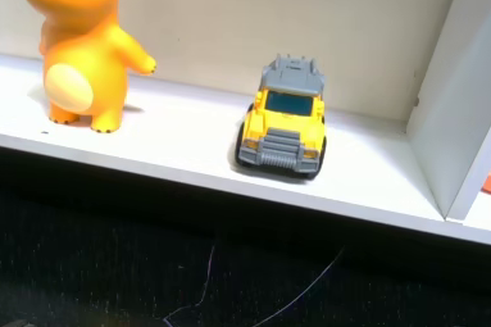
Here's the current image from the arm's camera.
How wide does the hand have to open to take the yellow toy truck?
about 0.052 meters

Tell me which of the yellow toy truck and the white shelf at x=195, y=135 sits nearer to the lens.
the yellow toy truck

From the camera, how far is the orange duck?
about 0.304 meters

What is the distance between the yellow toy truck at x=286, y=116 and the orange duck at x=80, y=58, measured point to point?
about 0.156 meters

